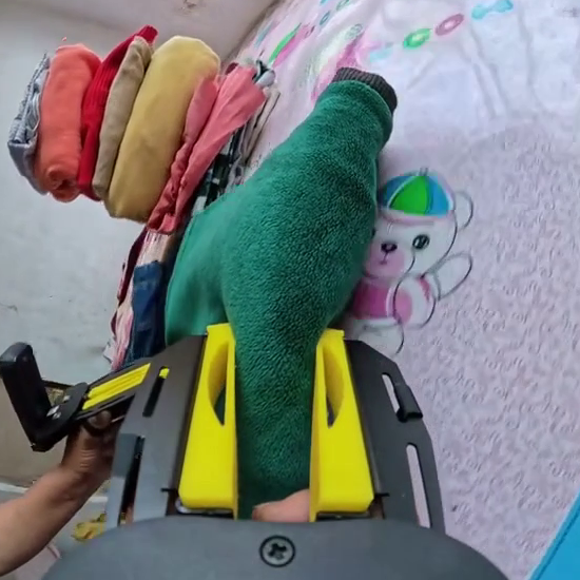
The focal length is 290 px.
### Which of the point at column 361, row 435 and the point at column 506, row 171 is the camera farther from?
[A] the point at column 506, row 171
[B] the point at column 361, row 435
[A] the point at column 506, row 171

### Please determine how far apart the point at column 95, row 250 and the point at column 506, row 295 are.
[A] 95 inches
[B] 67 inches
[A] 95 inches

### Depth to the point at column 142, row 298, please.
[A] 13 inches
[B] 23 inches
[C] 41 inches
[D] 73 inches
[B] 23 inches

